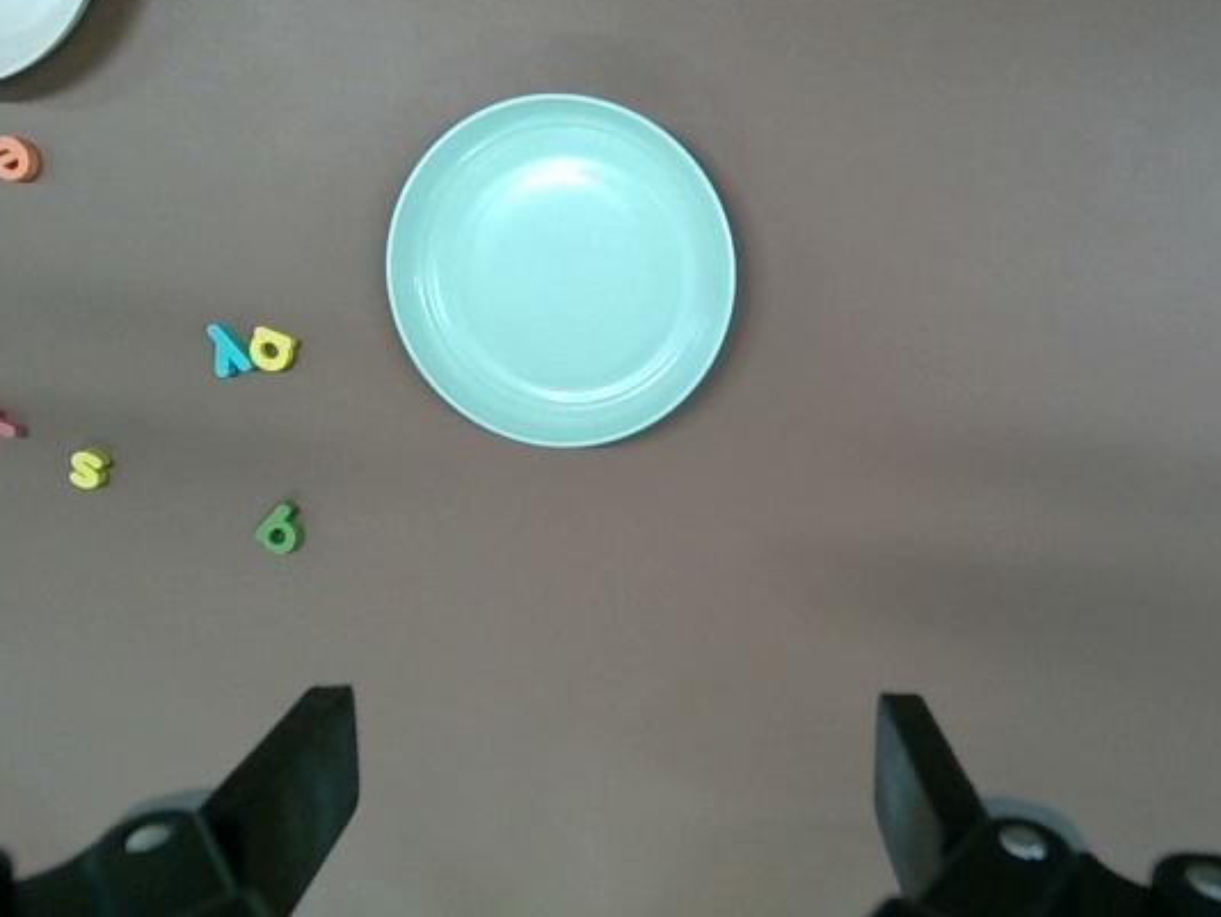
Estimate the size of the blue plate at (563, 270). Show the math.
True span ≈ 19.9 cm
Opposite edges: (435, 145), (687, 397)
Span in the image = √((687 − 435)² + (397 − 145)²) = 356 px
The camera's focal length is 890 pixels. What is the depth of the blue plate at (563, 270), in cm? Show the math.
Depth = focal length × true span ÷ span in the image = 890 × 19.9 ÷ 356 = 49.8 cm
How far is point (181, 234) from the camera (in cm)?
53.4
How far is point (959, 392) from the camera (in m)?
0.520
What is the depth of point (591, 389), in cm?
52.9
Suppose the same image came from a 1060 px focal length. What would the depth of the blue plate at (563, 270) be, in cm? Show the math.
Depth = focal length × true span ÷ span in the image = 1060 × 19.9 ÷ 356 = 59.3 cm
